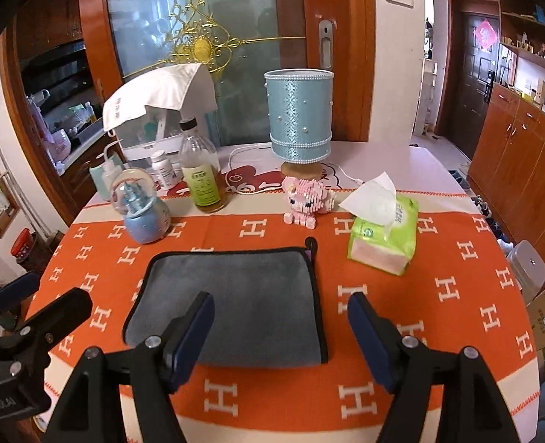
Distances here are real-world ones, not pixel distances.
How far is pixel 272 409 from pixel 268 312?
0.14 m

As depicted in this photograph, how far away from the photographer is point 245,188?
531mm

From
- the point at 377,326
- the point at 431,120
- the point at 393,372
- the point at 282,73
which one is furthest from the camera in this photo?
the point at 431,120

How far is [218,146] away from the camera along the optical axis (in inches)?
30.04

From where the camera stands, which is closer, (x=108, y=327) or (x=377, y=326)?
(x=377, y=326)

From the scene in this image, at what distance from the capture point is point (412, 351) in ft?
0.22

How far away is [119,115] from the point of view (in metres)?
0.47

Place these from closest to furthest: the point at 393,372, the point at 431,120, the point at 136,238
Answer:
the point at 393,372
the point at 136,238
the point at 431,120

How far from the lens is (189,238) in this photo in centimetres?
43.1

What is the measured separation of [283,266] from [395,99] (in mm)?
603

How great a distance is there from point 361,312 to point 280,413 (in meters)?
0.22

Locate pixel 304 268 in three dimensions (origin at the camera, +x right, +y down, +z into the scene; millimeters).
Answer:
(49, 71, 343)

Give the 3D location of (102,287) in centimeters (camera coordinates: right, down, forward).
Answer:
(-34.7, 12.7, 35.9)

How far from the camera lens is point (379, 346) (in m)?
0.07

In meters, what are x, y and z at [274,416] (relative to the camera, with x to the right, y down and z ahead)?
(-0.001, 0.234, 0.204)

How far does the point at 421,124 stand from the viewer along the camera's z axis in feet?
7.73

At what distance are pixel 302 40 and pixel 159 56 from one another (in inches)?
17.40

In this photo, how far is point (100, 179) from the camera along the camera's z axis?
1.682ft

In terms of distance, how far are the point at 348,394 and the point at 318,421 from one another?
0.166ft

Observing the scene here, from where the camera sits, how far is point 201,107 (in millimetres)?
586

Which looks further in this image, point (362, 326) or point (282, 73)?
point (282, 73)

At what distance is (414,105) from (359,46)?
0.26 meters

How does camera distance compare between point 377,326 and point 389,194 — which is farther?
point 389,194
